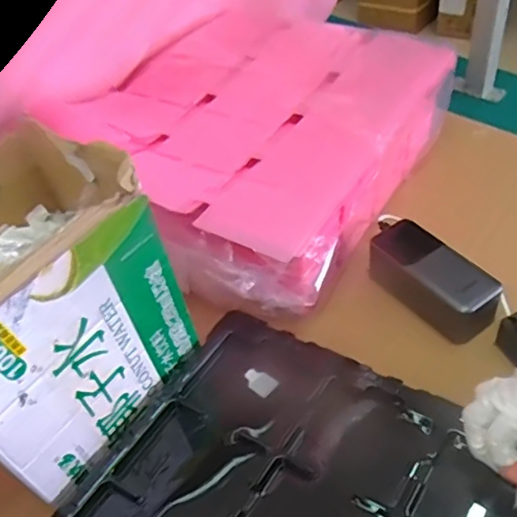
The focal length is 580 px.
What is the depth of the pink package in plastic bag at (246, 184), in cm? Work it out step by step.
Edge pixels: (32, 115), (442, 115)
Physical span ≈ 43.7 cm
Span in the image = 442 - 32 = 410 px
Depth = focal length × physical span / span in the image = 580 × 43.7 / 410 = 61.8 cm
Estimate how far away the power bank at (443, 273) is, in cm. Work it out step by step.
Edge pixels: (372, 238), (492, 323)
Physical span ≈ 14.2 cm
Span in the image = √((492 - 372)² + (323 - 238)²) = 147 px
Depth = focal length × physical span / span in the image = 580 × 14.2 / 147 = 56.0 cm
